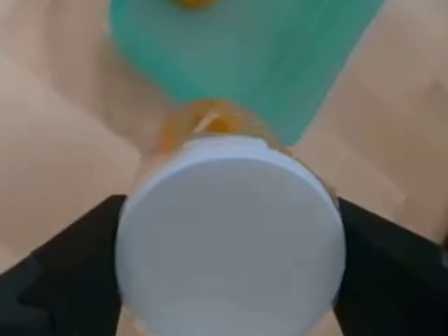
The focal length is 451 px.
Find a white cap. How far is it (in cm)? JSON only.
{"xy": [227, 243], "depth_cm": 8.8}
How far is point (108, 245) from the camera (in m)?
0.084
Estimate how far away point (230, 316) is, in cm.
9.0
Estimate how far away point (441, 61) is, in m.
0.373
